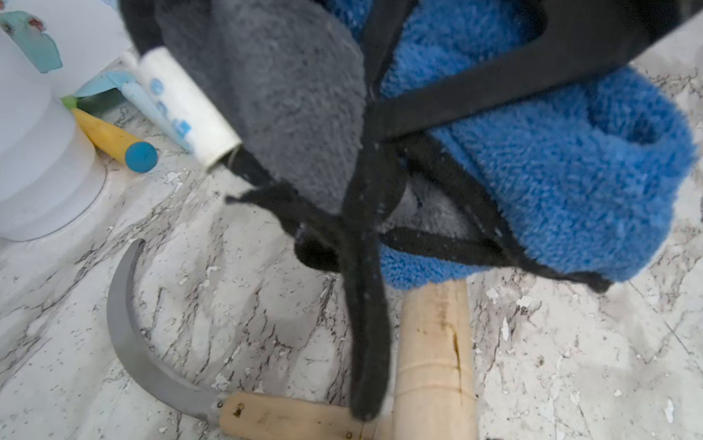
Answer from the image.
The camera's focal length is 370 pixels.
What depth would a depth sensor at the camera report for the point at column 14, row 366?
10.8 inches

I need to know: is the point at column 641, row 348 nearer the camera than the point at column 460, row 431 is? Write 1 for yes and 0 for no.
0

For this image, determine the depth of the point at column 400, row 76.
3.5 inches

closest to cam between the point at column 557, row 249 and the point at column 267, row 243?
the point at column 557, row 249

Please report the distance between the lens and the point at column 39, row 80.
12.3 inches

